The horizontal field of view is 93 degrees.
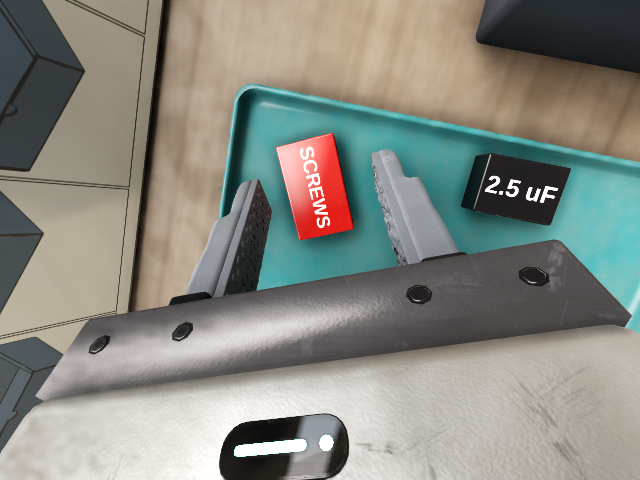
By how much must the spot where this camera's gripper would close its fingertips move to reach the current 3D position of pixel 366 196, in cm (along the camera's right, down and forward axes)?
(2.7, 0.3, 2.2)

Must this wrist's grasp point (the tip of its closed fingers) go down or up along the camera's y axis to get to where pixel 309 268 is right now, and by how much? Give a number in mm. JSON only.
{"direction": "down", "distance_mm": 45}

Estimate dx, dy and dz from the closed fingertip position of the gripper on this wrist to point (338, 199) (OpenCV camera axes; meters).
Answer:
(0.010, 0.007, 0.008)

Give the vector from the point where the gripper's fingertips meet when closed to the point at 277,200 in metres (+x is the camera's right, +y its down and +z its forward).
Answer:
(-0.024, 0.005, 0.027)

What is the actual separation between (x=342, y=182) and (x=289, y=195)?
0.028m

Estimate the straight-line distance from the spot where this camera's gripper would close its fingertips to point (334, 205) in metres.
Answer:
0.015

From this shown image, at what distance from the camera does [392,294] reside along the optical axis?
0.061 metres

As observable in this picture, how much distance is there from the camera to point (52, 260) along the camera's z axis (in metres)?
0.159

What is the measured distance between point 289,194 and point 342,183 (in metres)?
0.028

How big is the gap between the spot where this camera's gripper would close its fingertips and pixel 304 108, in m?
0.046

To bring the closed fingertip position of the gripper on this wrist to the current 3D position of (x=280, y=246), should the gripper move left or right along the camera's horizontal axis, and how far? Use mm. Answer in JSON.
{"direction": "left", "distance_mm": 23}

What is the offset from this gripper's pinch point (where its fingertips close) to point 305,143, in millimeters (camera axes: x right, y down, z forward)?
(-7, -21, 3)

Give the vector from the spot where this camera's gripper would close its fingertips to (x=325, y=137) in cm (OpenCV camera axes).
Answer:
(0.3, -2.3, 0.2)

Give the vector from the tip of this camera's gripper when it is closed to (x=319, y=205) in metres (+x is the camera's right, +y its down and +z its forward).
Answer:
(0.000, 0.010, 0.009)

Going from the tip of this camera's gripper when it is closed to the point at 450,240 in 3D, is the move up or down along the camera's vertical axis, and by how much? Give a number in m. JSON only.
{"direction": "down", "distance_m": 0.028}

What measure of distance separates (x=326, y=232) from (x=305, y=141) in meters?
0.047

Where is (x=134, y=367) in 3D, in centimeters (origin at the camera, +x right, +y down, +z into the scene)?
(-3.8, 2.6, 6.2)

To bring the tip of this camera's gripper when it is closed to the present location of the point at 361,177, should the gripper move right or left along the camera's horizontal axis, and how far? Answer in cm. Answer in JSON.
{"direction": "right", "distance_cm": 2.4}

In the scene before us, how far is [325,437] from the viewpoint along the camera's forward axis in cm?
4.3

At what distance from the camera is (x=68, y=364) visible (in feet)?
0.220
